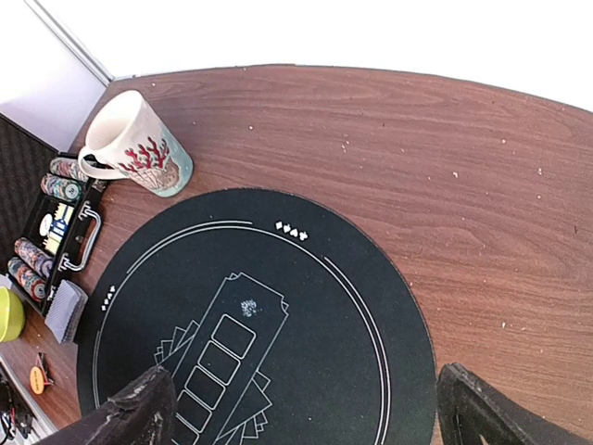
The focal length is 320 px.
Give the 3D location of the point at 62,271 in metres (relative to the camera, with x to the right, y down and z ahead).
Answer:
(-0.393, 0.084, 0.412)

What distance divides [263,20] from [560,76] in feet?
1.423

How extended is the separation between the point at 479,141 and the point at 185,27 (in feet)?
1.649

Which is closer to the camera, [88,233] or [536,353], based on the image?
[536,353]

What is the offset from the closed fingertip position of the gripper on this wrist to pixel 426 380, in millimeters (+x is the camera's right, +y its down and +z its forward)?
(117, 96, 163)

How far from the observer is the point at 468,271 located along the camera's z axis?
0.935ft

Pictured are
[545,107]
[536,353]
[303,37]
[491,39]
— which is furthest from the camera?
[303,37]

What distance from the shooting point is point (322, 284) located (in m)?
0.320

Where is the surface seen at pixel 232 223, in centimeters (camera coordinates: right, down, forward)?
(-8.4, 0.4, 37.7)

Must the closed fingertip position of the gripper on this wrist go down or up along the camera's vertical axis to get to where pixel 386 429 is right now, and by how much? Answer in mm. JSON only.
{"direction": "down", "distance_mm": 144}

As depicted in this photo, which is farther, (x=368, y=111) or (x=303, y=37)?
(x=303, y=37)

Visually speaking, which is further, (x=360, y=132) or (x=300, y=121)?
(x=300, y=121)

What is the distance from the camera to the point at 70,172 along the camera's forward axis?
47.6 cm

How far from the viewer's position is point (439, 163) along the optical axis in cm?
33.7

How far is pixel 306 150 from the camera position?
15.43 inches

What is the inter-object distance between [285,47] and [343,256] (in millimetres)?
339

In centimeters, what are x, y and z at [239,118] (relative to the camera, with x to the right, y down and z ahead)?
(-9.2, -15.2, 44.9)

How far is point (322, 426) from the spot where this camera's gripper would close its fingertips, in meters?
0.226

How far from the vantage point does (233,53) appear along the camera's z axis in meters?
0.493

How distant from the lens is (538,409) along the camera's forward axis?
0.687 feet

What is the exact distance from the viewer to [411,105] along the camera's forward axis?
37.7cm

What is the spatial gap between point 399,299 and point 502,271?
0.114 metres

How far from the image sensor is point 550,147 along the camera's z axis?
30.3 cm

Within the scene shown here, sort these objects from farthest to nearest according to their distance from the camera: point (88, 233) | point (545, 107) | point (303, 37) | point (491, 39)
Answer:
point (88, 233), point (303, 37), point (545, 107), point (491, 39)

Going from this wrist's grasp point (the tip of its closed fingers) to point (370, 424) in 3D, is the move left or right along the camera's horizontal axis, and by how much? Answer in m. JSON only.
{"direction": "right", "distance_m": 0.064}

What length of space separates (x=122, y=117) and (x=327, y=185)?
0.277 metres

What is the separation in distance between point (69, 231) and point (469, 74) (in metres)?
0.659
